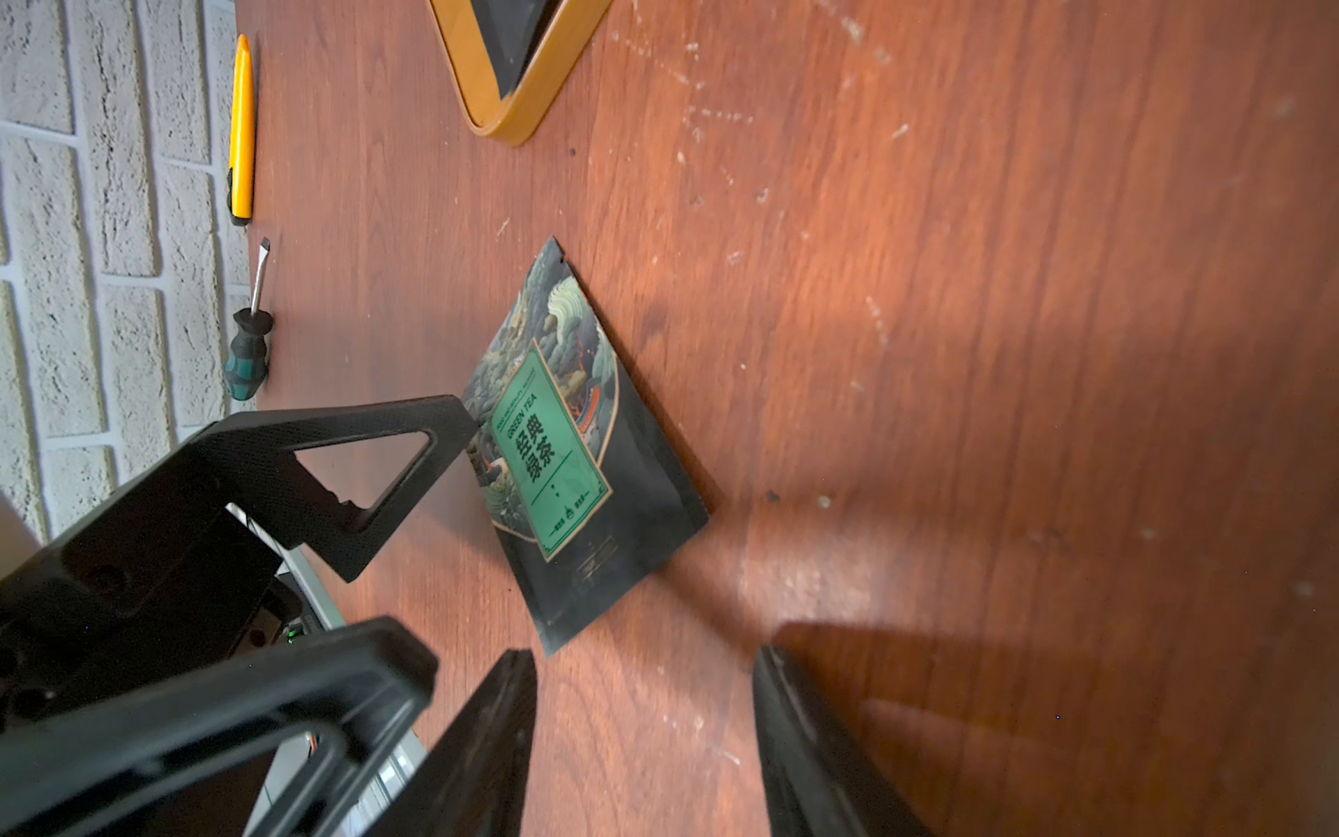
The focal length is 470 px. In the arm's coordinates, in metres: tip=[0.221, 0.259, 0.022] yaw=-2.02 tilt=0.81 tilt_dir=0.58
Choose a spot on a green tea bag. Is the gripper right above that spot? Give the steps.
Green tea bag: pixel (571, 450)
Spot straight below the gripper: (698, 643)
Error right in the picture ~ -0.044 m
Error up in the picture ~ 0.036 m
Picture right, in the arm's axes = (cos(yaw), sin(yaw)) = (cos(-2.02), sin(-2.02)) = (-0.434, -0.901)
Picture up, in the arm's axes = (-sin(yaw), cos(yaw)) = (0.901, -0.434)
Move = error right * picture right + error up * picture up = -0.044 * (-0.434, -0.901) + 0.036 * (0.901, -0.434) = (0.052, 0.024) m
Goal = tip + move = (0.221, 0.259) + (0.052, 0.024) = (0.273, 0.283) m
Distance to move = sqrt(0.052**2 + 0.024**2) = 0.057 m
Lined up (within 0.02 m)? 0.057 >= 0.02, so no
